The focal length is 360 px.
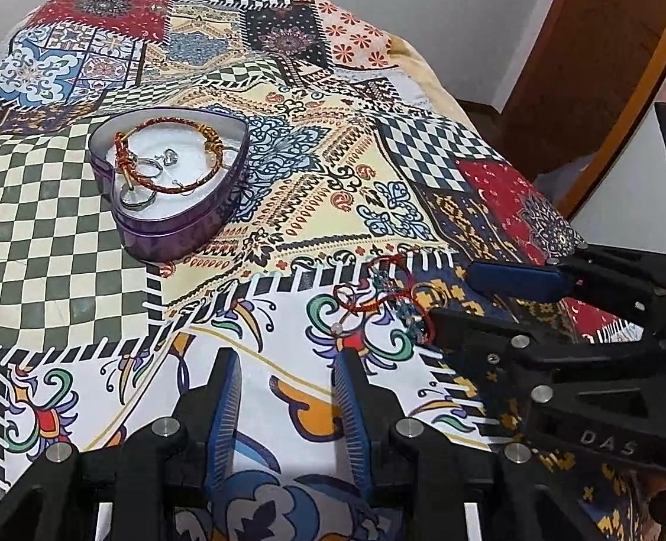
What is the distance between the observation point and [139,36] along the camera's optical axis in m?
0.416

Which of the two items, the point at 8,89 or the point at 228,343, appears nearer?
the point at 228,343

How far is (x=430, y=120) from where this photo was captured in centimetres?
36.5

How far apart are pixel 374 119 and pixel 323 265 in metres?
0.158

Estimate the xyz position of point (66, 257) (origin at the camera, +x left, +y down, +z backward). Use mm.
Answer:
(146, -7, -162)

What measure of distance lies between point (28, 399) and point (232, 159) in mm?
169

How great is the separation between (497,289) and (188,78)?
396 millimetres

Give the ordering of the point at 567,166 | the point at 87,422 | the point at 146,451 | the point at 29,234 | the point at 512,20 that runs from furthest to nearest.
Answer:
1. the point at 512,20
2. the point at 567,166
3. the point at 29,234
4. the point at 87,422
5. the point at 146,451

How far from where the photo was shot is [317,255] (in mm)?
170

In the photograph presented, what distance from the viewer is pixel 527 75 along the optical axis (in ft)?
5.365

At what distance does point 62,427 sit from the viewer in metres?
0.106

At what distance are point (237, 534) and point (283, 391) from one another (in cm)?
5.3

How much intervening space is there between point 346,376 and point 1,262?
0.196 m

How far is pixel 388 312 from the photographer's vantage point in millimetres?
162

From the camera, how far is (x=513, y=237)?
10.84 inches

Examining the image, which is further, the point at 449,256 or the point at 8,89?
the point at 8,89

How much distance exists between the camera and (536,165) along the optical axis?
1.685 m

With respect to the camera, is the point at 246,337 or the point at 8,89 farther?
the point at 8,89

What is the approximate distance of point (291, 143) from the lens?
24.5cm

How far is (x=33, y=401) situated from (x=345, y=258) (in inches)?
6.36

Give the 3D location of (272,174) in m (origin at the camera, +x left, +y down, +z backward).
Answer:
(0.039, -0.063, -0.228)

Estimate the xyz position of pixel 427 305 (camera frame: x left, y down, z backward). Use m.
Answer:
(-0.045, 0.017, -0.169)

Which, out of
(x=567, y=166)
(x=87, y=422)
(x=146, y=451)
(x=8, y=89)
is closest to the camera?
(x=146, y=451)
